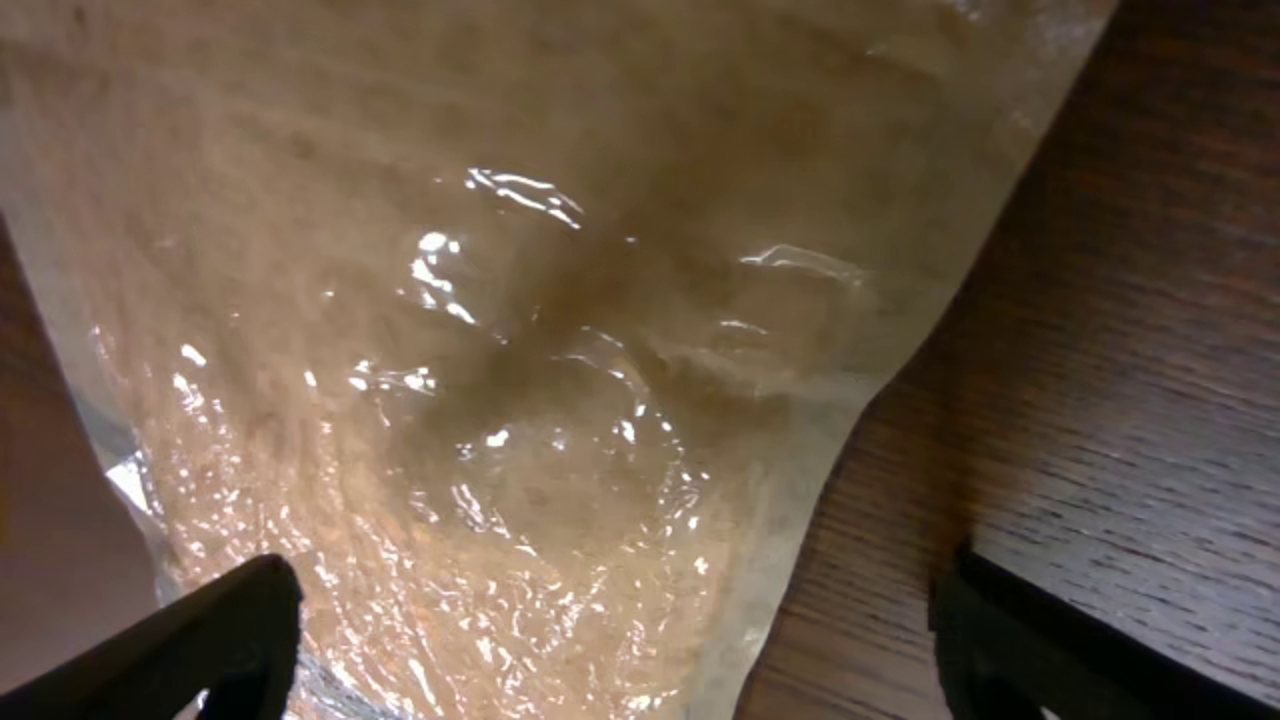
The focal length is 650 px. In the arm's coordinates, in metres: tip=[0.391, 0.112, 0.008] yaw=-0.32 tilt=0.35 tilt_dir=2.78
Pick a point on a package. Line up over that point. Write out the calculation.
Package: pixel (495, 263)
Going straight down, the gripper lands at: (658, 544)
Error right in the image ≈ -0.024 m
Error up in the image ≈ 0.044 m
Image right, in the arm's axes = (cos(yaw), sin(yaw)) = (cos(-0.32), sin(-0.32)) = (0.949, -0.315)
Image up, in the arm's axes = (-sin(yaw), cos(yaw)) = (0.315, 0.949)
Move = error right * image right + error up * image up = -0.024 * (0.949, -0.315) + 0.044 * (0.315, 0.949) = (-0.009, 0.049) m
New position = tip + move = (0.391, 0.112) + (-0.009, 0.049) = (0.382, 0.161) m
Distance to move = sqrt((-0.009)^2 + 0.049^2) = 0.050 m
Lined up to begin with (within 0.02 m)? 0.050 >= 0.02, so no
